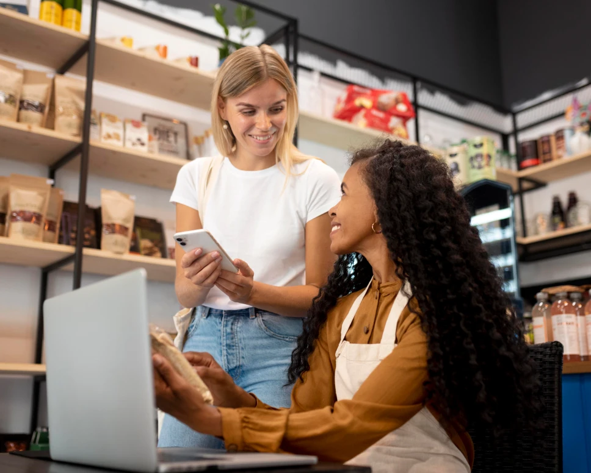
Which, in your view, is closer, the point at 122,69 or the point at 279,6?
the point at 122,69

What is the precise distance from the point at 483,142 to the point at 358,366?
3136mm

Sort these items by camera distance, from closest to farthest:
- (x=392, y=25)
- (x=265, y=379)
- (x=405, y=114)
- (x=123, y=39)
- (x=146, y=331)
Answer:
1. (x=146, y=331)
2. (x=265, y=379)
3. (x=123, y=39)
4. (x=405, y=114)
5. (x=392, y=25)

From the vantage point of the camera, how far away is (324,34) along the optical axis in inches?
167

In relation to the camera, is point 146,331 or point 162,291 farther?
point 162,291

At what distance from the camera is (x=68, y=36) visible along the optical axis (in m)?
2.71

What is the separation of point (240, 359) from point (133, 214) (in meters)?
1.49

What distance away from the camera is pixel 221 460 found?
0.72 metres

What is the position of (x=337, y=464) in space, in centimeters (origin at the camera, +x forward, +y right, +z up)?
(74, 5, -27)

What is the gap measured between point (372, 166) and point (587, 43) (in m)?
3.77

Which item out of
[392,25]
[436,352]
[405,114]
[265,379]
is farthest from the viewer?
[392,25]

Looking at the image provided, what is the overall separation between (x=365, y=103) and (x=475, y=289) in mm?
2723

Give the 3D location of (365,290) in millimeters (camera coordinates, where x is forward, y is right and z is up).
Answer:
(1414, 155, -120)

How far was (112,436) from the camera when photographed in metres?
0.75

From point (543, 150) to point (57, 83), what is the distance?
324 centimetres

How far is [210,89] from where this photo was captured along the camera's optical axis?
3164 millimetres

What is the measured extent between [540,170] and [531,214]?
0.39 m

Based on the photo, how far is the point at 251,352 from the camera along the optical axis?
146 centimetres

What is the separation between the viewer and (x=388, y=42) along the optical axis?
457cm

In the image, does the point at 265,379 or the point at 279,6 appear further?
the point at 279,6

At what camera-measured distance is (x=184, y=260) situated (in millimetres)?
1352

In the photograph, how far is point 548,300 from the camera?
210cm

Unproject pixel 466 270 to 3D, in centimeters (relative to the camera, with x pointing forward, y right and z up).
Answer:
(122, 33, -7)
